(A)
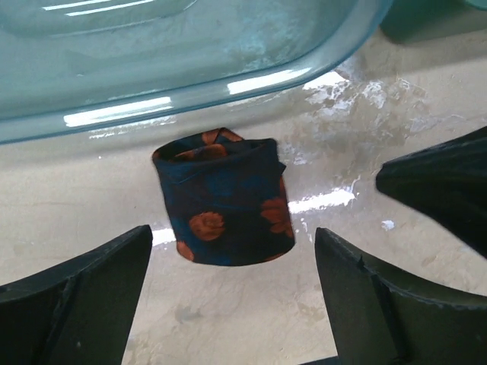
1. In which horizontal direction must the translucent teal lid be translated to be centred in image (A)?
Right.
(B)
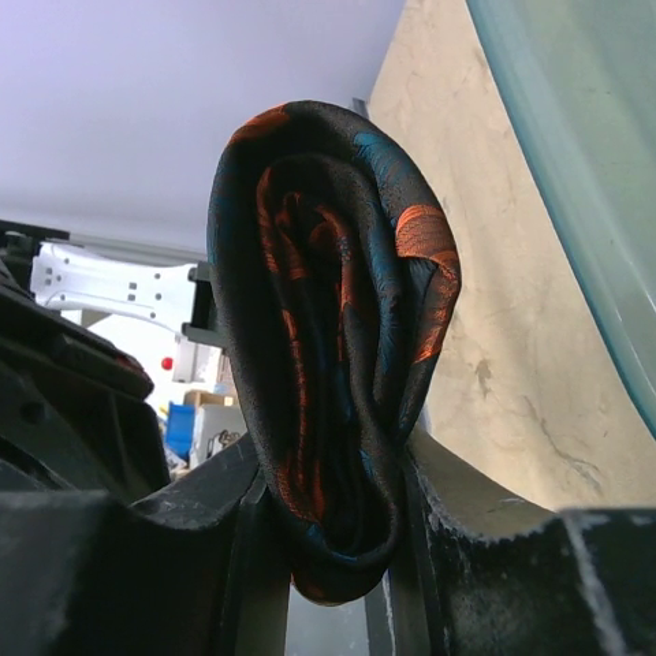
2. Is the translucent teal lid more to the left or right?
Right.
